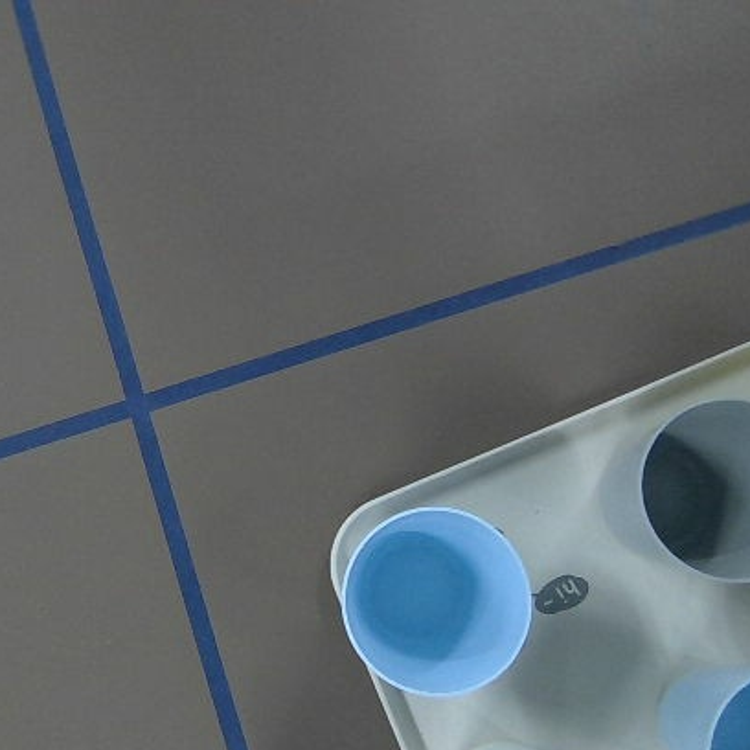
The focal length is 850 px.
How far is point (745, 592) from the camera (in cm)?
42.5
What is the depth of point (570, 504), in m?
0.434
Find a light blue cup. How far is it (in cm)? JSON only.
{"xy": [436, 583], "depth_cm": 42.8}
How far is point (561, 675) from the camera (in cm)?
42.3
